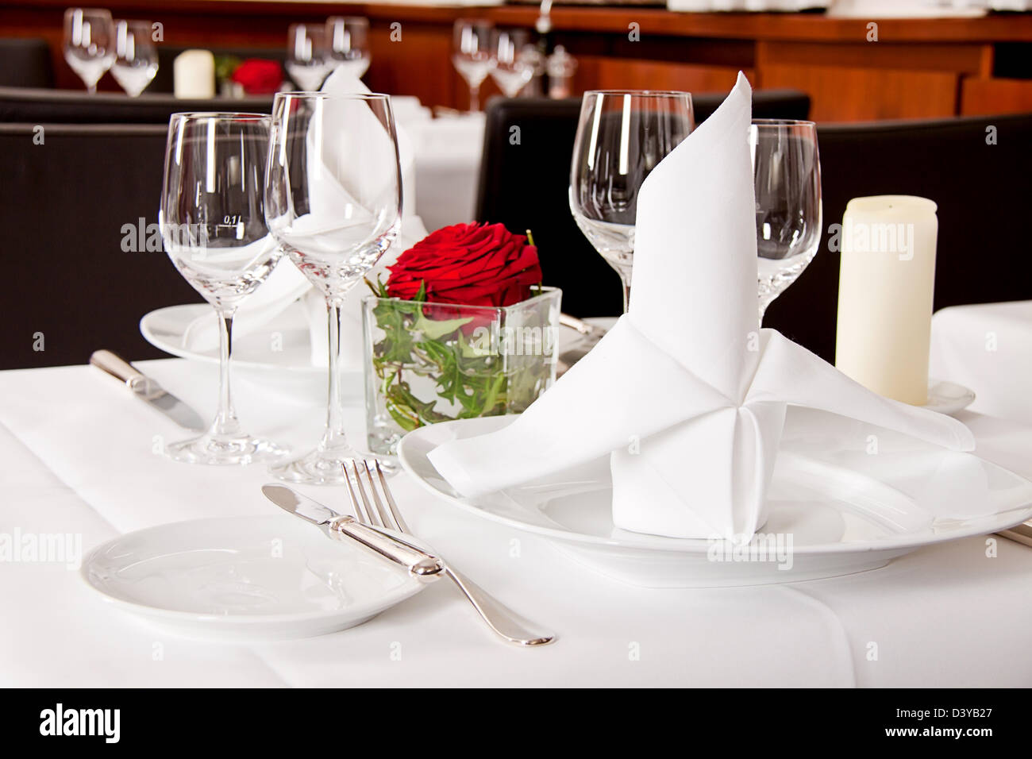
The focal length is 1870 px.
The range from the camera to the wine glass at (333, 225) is 100.2 cm.
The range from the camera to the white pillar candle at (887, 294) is 112.4 cm.
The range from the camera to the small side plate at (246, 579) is 85.6 cm.
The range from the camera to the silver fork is 85.4 cm.
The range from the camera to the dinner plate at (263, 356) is 125.1 cm.
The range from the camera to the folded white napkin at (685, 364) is 88.5 cm.
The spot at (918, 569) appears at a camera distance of 90.1 cm.
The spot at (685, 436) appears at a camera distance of 87.5 cm.
